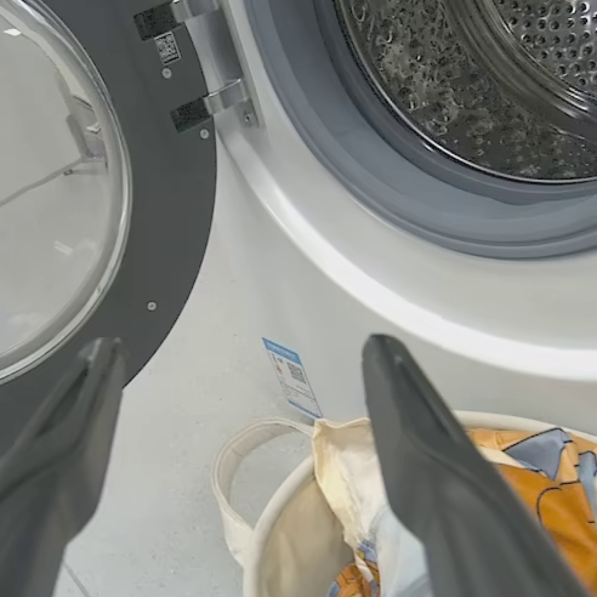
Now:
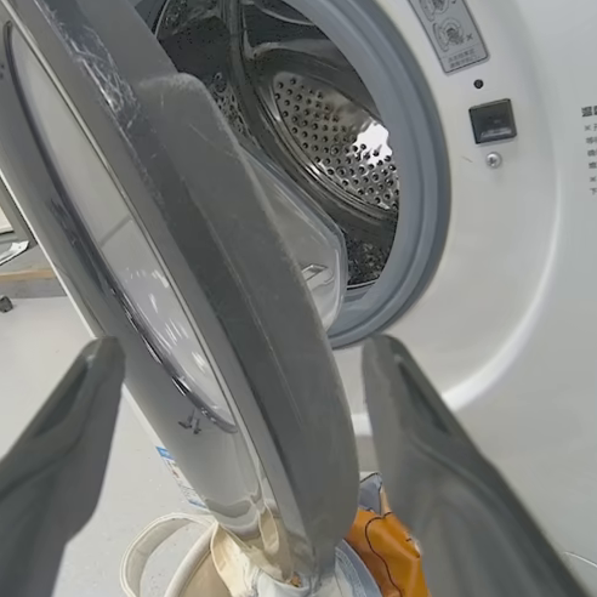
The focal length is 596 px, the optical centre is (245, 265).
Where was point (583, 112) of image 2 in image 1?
out of view
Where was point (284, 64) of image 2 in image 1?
out of view
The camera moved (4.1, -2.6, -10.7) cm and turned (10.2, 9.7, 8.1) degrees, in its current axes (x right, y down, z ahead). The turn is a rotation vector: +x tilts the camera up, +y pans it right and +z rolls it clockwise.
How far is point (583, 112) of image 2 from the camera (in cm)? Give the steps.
Same point in image 1: out of view, so can't triangulate
Estimated depth ≈ 29.0 cm
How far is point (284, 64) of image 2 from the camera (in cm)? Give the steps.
Same point in image 1: out of view, so can't triangulate
Estimated depth ≈ 77.1 cm
